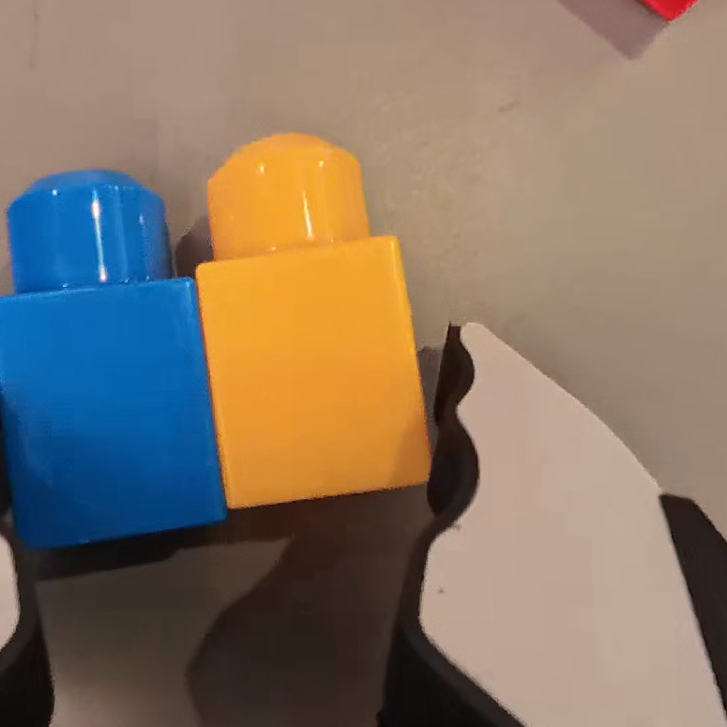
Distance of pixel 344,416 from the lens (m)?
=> Around 0.116m.
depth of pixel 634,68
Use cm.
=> Around 16.8cm.
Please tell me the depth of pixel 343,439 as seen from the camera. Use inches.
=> Around 4.6in.
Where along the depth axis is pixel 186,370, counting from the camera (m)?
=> Around 0.112m.
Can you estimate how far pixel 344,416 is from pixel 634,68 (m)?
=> Around 0.102m.
